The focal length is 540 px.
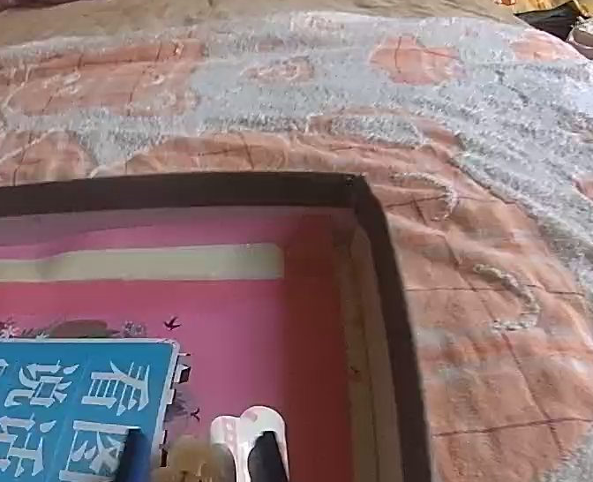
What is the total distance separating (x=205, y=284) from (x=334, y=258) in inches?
2.38

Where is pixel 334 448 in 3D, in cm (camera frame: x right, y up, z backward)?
(1.4, -6.9, -17.3)

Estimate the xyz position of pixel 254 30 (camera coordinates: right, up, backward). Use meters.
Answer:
(-0.039, 0.237, -0.576)

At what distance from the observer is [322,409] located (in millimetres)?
186

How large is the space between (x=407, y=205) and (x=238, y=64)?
278mm

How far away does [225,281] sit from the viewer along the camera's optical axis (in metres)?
0.244

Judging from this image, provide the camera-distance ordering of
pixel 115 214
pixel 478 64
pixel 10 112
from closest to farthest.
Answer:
pixel 115 214 → pixel 10 112 → pixel 478 64

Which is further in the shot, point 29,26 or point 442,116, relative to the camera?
point 29,26

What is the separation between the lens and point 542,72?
50.6cm

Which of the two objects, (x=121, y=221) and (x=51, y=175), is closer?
(x=121, y=221)

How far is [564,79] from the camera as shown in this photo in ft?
1.621

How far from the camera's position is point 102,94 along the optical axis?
45.6 centimetres

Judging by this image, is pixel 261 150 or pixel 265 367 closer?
pixel 265 367

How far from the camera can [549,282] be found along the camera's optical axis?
241 mm

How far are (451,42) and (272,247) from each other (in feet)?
1.397

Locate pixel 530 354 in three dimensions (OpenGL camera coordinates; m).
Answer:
(0.097, -0.042, -0.203)

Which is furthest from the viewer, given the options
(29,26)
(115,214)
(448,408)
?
(29,26)

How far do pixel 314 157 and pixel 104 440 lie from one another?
8.75 inches

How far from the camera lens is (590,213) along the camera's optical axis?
0.296 meters

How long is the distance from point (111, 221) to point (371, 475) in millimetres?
176

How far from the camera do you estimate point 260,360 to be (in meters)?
0.204

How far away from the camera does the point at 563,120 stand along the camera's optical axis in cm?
40.9

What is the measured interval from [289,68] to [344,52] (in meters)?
0.072
